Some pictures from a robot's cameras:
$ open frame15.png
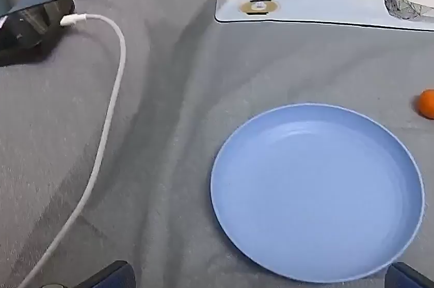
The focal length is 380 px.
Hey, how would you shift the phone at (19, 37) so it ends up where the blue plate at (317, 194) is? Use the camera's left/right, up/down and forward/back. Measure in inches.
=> right: 9.7 inches, then down: 5.1 inches, then forward: 4.4 inches
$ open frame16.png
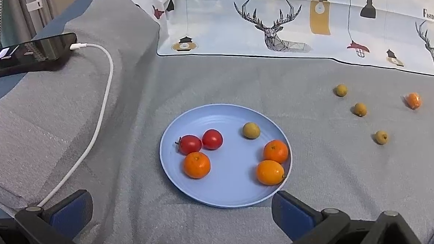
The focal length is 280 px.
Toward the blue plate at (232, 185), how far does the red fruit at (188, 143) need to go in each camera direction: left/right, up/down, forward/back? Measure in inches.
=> right: 2.4 inches, then down: 2.3 inches, then back: 1.2 inches
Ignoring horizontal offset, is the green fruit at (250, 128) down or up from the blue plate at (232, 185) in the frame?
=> up
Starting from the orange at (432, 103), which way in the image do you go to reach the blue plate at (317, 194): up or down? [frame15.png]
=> down
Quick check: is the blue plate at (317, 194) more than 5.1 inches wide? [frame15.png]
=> yes
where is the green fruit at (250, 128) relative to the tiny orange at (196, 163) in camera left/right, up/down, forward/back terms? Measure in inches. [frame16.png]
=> right: 3.5 inches, then up: 1.9 inches, then forward: 2.1 inches
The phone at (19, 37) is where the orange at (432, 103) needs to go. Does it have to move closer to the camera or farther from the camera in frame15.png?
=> closer
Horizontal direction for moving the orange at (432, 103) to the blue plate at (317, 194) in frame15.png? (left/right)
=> left
